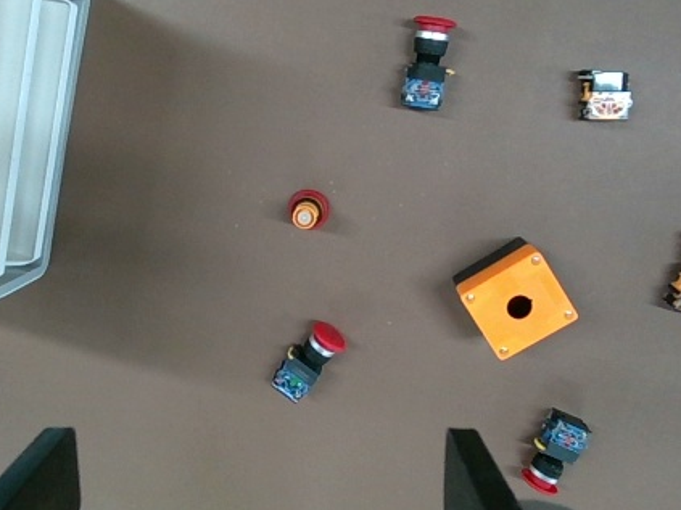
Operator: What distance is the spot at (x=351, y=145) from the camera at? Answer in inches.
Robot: ~22.8 inches.
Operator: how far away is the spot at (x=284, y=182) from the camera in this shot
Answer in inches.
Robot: ~23.2 inches.
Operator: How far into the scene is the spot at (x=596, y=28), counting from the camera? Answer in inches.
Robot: ~21.5 inches.
